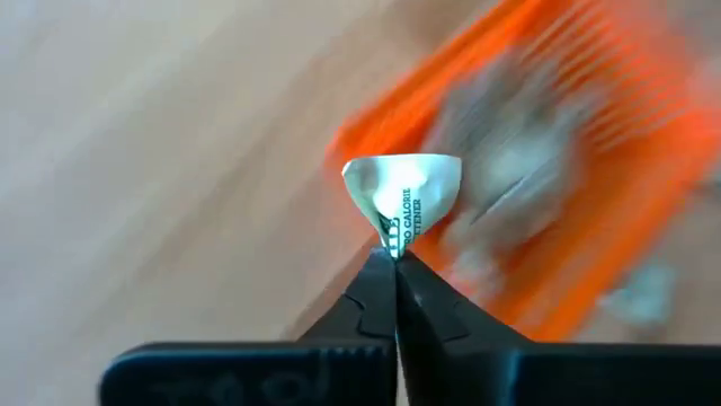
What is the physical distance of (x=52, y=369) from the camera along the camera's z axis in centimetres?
15.7

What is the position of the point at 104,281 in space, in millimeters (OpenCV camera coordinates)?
(-118, 34, 165)

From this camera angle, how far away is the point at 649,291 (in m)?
0.203

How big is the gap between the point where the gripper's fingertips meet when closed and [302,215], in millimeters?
85

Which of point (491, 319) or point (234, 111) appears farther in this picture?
point (234, 111)

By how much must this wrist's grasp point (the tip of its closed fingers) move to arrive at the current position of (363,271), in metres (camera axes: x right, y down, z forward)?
(-0.010, -0.003, -0.019)

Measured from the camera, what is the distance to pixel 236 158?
0.598 feet

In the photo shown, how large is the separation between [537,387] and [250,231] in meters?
0.159

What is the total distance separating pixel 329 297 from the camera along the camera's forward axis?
17.9cm

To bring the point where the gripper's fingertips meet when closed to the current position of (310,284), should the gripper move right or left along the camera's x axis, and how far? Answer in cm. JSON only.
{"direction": "left", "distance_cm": 3.6}

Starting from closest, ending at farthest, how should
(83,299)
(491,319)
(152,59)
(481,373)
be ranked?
(481,373) < (491,319) < (83,299) < (152,59)

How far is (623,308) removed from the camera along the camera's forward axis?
20.3 centimetres

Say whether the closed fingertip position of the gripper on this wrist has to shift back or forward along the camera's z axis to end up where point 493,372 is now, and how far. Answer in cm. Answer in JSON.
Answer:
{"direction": "back", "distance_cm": 6.8}

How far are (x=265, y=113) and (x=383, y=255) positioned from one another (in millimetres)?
119

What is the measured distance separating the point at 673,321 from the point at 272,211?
233 mm

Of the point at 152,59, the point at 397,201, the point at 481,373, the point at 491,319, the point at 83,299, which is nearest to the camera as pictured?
the point at 481,373

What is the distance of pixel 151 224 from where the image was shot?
17.1 cm

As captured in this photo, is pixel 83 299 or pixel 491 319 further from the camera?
pixel 83 299

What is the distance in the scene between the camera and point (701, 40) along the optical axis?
0.791ft

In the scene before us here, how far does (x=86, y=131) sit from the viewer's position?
173mm

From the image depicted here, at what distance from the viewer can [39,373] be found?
6.13 inches

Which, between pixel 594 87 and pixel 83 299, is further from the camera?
pixel 594 87

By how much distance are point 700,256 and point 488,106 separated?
16.6 cm

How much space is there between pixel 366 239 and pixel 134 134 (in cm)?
12.5

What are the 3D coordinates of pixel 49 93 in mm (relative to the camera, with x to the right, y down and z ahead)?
(-150, -54, 173)

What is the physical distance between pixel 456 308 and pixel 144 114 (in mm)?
178

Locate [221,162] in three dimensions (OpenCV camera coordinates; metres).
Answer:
(-0.070, -0.021, 0.181)
